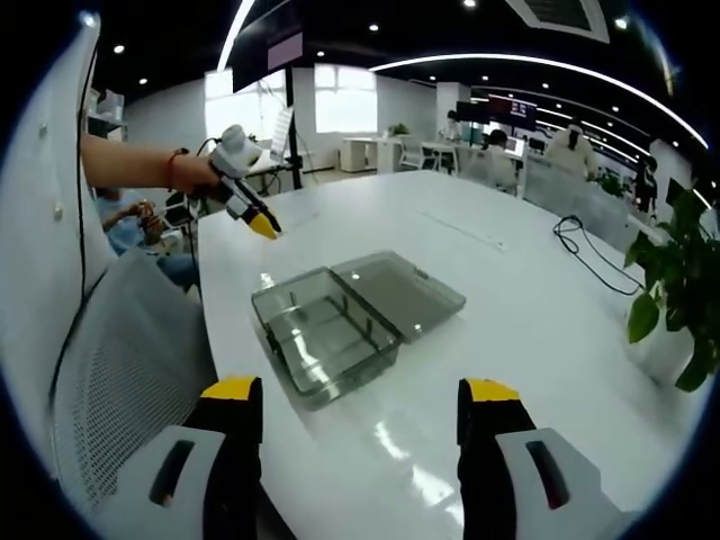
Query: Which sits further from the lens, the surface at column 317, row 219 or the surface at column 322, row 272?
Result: The surface at column 317, row 219
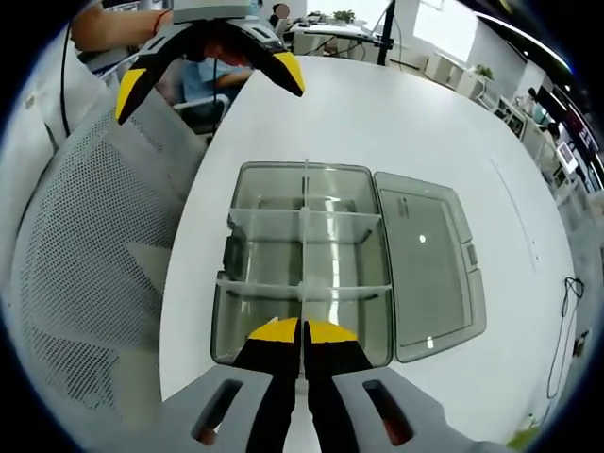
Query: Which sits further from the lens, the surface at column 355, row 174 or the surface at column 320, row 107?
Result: The surface at column 320, row 107
